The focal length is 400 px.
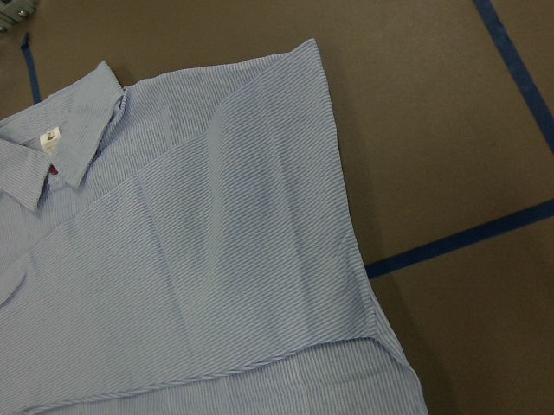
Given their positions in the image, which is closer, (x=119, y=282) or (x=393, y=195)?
(x=393, y=195)

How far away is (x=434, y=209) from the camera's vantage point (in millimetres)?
276

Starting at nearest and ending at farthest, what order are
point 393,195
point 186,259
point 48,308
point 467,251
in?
point 467,251 < point 393,195 < point 186,259 < point 48,308

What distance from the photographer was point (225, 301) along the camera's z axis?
1.001ft

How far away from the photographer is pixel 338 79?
0.311 m

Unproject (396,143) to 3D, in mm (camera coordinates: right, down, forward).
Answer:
(85, -46, 290)

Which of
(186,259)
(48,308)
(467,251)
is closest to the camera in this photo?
(467,251)

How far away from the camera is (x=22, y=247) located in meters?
0.396

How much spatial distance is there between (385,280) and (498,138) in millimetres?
122

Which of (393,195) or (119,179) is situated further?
(119,179)

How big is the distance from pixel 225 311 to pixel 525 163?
0.760 feet

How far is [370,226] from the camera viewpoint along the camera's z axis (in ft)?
0.948

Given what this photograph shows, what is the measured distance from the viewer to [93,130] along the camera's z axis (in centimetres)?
38.0

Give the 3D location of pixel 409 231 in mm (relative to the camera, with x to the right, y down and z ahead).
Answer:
(91, 18, 280)

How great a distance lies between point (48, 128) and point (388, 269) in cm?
35.7

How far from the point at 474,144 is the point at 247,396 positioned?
24.1 cm

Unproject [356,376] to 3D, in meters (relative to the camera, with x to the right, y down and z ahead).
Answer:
(0.054, 0.119, 0.278)

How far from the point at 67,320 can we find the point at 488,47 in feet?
1.329

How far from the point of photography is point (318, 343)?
28.7cm

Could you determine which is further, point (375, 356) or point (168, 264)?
point (168, 264)

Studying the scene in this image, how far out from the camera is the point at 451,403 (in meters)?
0.258

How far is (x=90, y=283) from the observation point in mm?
357

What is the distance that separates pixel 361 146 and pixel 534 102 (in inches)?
4.54
